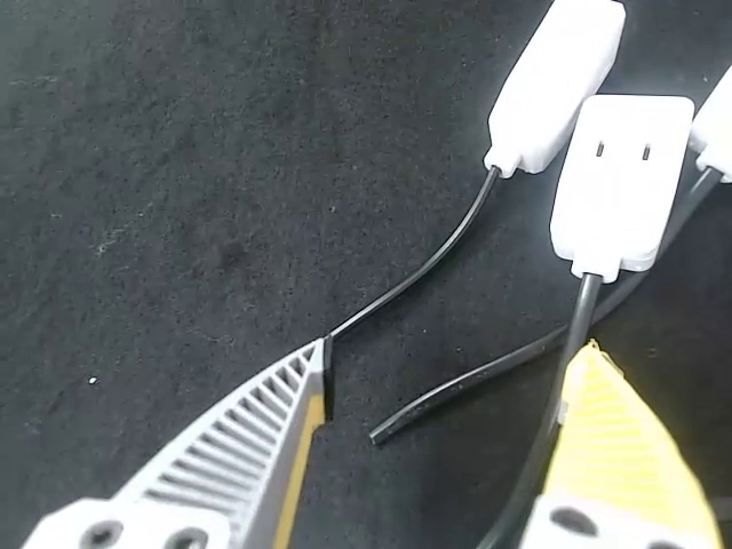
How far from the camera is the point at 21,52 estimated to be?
253mm

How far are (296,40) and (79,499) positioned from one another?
18.9 cm

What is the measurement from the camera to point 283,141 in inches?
7.94

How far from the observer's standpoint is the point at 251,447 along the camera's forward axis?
93mm

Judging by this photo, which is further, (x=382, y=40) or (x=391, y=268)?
(x=382, y=40)

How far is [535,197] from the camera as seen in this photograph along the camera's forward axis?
17.2cm

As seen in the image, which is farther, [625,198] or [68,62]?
[68,62]

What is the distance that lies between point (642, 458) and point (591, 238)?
7.2 centimetres

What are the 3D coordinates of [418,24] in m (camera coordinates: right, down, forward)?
(0.025, -0.097, 0.207)

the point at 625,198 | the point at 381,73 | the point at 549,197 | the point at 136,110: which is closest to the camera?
the point at 625,198

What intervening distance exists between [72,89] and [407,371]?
0.198m

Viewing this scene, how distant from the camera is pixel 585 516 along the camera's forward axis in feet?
0.240

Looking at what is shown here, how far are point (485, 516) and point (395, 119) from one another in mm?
135

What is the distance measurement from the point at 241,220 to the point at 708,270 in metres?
0.153

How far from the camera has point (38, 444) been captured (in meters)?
0.181

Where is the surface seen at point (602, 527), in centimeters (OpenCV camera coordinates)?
(3.4, 3.5, 7.1)

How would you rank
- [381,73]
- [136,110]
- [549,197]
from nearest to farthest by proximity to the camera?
[549,197] → [381,73] → [136,110]

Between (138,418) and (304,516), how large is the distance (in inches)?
2.60

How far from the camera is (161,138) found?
21.5 centimetres

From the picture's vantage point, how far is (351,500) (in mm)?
153

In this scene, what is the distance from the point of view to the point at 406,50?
0.670ft

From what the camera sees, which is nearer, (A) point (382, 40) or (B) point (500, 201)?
(B) point (500, 201)

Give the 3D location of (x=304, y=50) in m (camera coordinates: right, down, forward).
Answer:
(-0.021, -0.090, 0.215)
